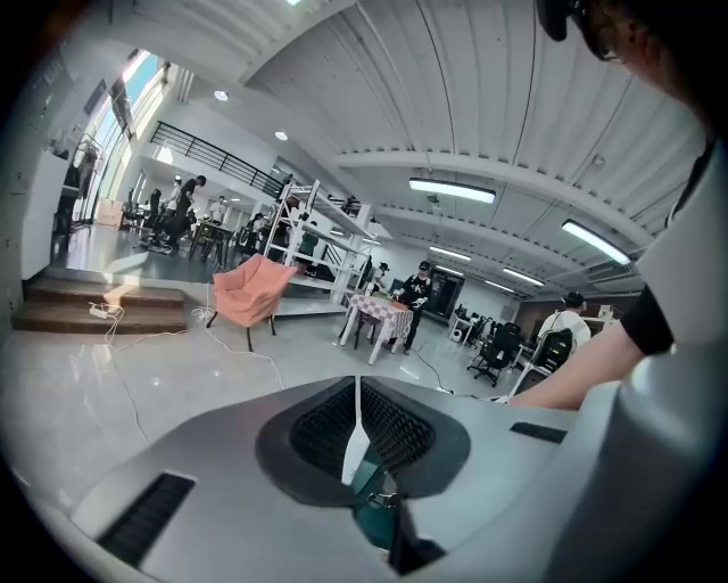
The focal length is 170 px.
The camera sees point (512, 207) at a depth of 6.7 ft.
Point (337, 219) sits 9.7 ft from the camera.
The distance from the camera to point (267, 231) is 8.0 ft.
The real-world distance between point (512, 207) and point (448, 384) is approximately 9.6 ft.
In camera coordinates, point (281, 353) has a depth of 5.5 ft.
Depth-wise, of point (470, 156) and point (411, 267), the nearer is point (470, 156).
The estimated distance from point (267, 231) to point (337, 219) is 4.0 ft.
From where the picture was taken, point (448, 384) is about 7.1 ft away.
